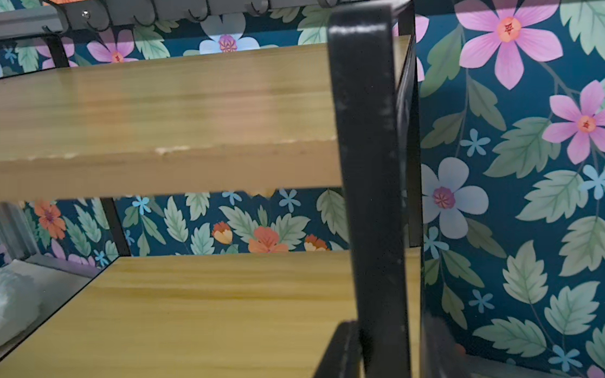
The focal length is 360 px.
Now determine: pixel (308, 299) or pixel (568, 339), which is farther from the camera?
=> pixel (568, 339)
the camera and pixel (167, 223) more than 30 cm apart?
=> yep
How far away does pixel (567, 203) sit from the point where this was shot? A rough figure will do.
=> around 31 cm
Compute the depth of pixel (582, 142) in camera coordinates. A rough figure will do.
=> around 28 cm
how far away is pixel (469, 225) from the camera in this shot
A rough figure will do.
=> around 37 cm
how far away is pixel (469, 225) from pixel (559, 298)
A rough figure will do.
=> around 12 cm
